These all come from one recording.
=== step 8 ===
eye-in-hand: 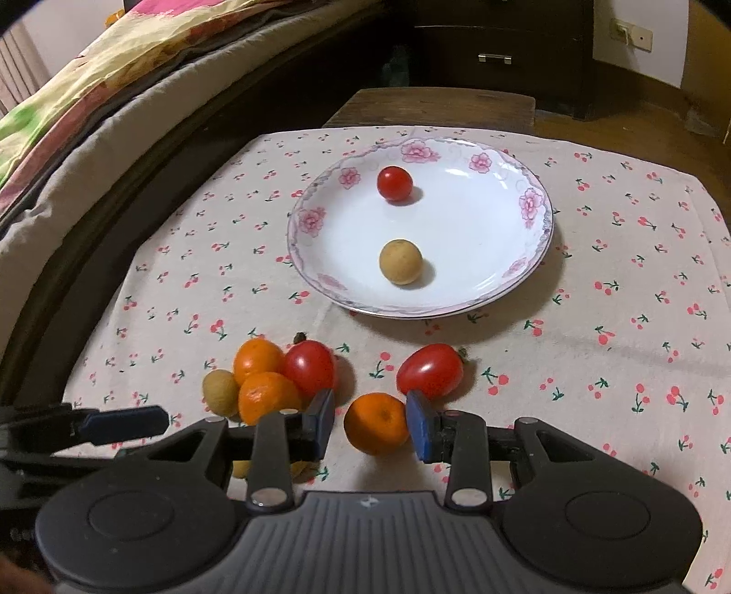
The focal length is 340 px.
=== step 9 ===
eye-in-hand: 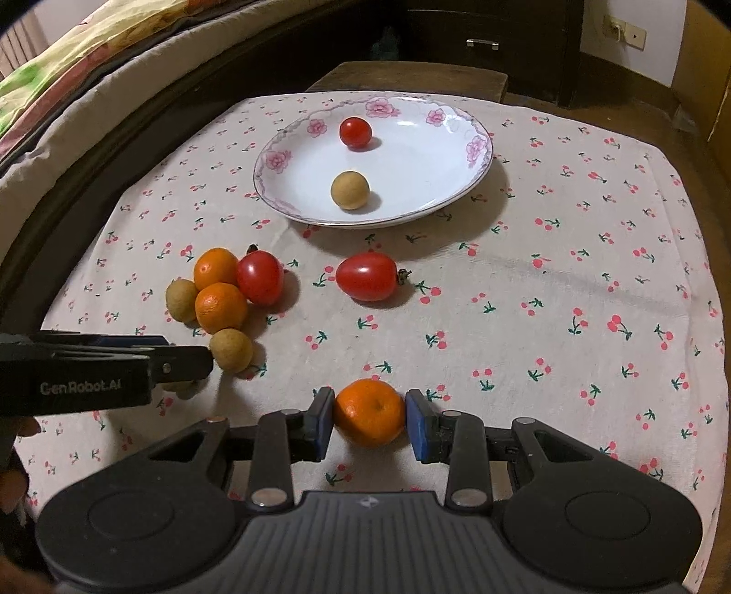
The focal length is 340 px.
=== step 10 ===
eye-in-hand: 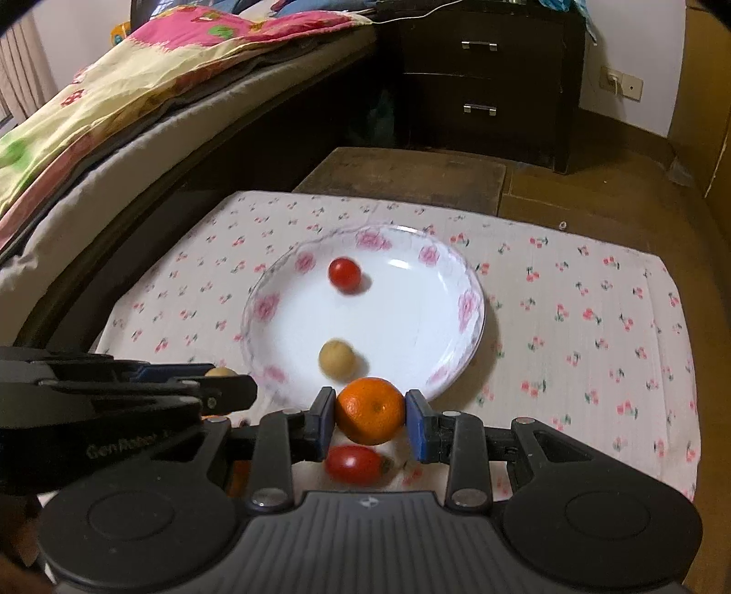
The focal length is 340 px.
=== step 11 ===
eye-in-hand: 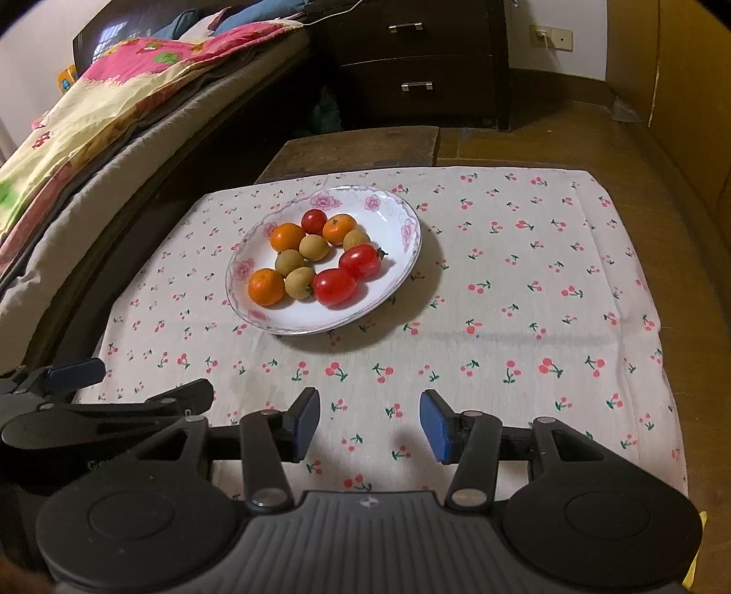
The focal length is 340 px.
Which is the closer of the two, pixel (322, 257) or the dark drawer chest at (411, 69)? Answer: Pixel (322, 257)
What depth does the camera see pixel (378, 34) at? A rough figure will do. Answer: ~73cm
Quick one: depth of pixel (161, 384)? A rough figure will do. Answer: ~29cm
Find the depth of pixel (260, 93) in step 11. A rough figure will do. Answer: ~63cm
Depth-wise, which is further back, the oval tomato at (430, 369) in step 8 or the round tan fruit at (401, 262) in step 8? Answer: The round tan fruit
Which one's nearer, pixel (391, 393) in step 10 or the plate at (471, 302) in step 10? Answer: Pixel (391, 393) in step 10
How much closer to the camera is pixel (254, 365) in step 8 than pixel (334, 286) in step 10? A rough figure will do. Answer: 10cm
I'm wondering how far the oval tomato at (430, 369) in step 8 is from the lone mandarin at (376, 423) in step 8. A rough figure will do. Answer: ~5cm
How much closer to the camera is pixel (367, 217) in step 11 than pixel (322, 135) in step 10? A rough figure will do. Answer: 33cm
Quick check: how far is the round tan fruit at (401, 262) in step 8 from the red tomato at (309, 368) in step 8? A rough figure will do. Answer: ~8cm
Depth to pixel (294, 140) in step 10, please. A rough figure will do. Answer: ~59cm
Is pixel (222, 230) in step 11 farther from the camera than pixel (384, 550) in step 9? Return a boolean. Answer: True
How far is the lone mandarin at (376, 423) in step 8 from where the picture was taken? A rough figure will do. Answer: ~13cm
